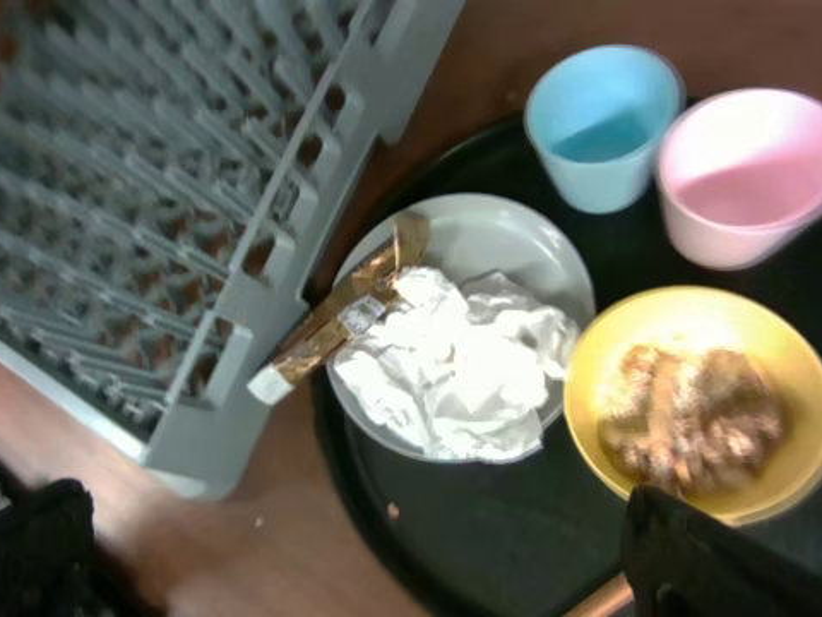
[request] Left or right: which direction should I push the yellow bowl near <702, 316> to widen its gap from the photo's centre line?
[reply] Right
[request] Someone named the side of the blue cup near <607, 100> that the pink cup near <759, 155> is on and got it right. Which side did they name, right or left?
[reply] Right
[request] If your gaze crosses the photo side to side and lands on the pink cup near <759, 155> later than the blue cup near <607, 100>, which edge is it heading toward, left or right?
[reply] Right
